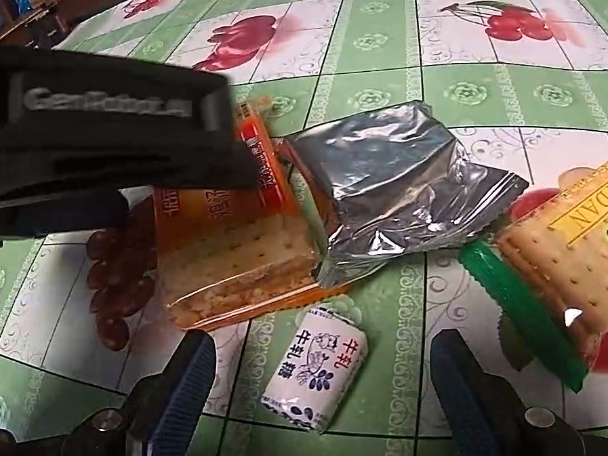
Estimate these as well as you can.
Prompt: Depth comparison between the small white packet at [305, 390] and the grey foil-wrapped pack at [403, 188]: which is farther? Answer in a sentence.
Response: When the small white packet at [305, 390] and the grey foil-wrapped pack at [403, 188] are compared by camera distance, the farther is the grey foil-wrapped pack.

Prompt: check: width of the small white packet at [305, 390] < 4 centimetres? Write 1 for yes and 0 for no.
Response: 1

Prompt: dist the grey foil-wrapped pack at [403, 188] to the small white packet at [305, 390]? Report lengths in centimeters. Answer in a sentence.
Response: The actual distance between the grey foil-wrapped pack at [403, 188] and the small white packet at [305, 390] is close to 7.0 centimetres.

